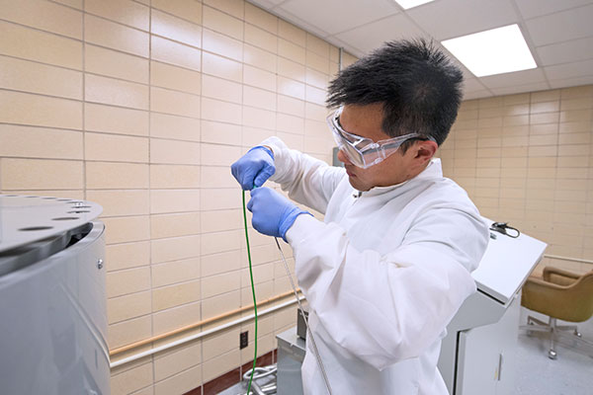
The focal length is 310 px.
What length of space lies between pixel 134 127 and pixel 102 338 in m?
1.42

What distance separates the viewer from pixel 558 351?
271 centimetres

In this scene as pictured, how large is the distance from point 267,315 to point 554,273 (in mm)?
2763

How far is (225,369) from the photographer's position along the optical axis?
2146 millimetres

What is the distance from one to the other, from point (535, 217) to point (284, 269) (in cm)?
345

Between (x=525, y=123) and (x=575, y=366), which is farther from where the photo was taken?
(x=525, y=123)

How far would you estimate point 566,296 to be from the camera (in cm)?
243

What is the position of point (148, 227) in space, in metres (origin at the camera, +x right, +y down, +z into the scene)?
(-0.83, 0.17, 1.74)

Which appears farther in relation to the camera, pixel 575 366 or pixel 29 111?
pixel 575 366

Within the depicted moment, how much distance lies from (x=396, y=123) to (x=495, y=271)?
102 centimetres

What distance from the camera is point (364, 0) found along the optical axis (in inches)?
81.7

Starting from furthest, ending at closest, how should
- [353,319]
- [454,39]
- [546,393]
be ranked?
[454,39] → [546,393] → [353,319]

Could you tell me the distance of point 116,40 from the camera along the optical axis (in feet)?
5.14

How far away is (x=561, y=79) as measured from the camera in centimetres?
343

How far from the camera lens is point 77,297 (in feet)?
1.24

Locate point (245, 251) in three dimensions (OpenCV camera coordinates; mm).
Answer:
(-366, 387, 2219)

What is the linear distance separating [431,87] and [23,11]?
1686mm

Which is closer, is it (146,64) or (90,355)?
(90,355)

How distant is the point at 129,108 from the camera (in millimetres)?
1633

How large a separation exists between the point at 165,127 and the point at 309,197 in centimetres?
97

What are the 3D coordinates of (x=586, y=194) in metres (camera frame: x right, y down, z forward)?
(3.41, -0.04, 3.63)

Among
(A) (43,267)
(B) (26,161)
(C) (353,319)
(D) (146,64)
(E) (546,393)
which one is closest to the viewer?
(A) (43,267)

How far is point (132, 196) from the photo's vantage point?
1667 millimetres
